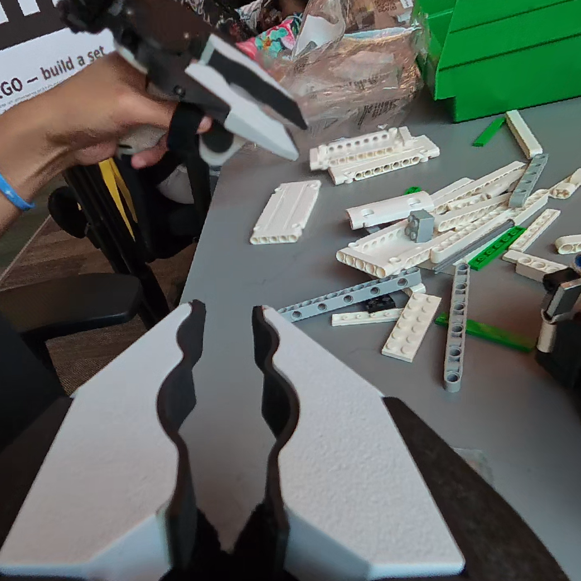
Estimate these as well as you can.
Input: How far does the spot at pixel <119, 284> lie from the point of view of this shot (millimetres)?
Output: Approximately 465 mm.
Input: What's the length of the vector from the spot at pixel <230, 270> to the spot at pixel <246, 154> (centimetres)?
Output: Roughly 23.0 cm.
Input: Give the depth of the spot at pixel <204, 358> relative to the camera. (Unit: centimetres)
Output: Somewhere near 27.6 cm.
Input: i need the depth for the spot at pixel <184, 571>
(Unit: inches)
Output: I'd say 6.6 in.
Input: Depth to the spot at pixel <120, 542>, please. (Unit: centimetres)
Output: Maybe 5.8 cm.
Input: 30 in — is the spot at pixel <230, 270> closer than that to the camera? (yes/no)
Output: yes
